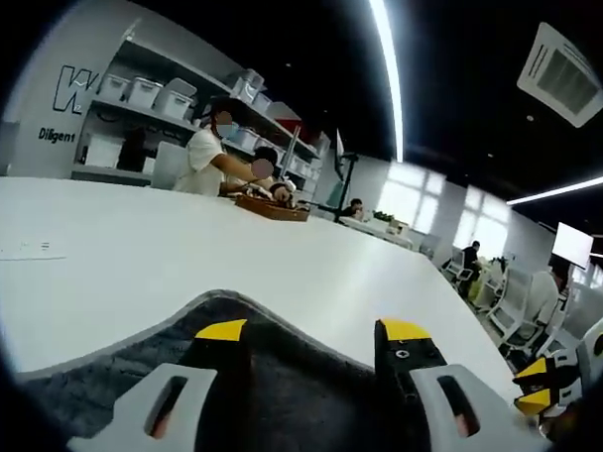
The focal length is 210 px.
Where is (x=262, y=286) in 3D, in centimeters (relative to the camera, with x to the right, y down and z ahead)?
(-5.4, 8.3, 27.4)

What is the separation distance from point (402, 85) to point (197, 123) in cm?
275.1

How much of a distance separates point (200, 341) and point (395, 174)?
18.998 feet

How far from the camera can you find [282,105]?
3.584m

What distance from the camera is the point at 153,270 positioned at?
0.683 ft

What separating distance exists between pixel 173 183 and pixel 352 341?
1547 millimetres

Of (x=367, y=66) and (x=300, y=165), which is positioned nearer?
(x=367, y=66)

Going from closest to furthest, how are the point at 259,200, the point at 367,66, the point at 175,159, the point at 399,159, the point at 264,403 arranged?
the point at 264,403 → the point at 259,200 → the point at 175,159 → the point at 367,66 → the point at 399,159

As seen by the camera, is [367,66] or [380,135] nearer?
[367,66]

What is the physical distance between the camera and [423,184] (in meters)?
4.780

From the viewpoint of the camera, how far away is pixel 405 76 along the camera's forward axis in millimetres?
2043

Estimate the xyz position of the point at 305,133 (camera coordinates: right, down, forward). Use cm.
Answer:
(8.6, -203.2, 429.7)

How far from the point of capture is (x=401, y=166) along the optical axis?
5031mm

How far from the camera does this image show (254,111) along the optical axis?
7.935 ft

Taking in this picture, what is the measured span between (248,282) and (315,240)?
18.06 inches

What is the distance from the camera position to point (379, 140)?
4.330 metres

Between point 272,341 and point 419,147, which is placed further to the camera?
point 419,147

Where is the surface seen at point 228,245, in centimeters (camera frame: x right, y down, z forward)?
(-14.4, 3.8, 39.7)

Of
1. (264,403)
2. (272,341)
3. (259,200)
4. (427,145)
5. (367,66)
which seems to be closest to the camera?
(264,403)

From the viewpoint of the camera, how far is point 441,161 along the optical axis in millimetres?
4060

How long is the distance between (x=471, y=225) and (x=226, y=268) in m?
5.907

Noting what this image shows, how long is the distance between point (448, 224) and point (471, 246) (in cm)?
93.6

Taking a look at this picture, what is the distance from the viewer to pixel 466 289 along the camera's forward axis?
3.511m
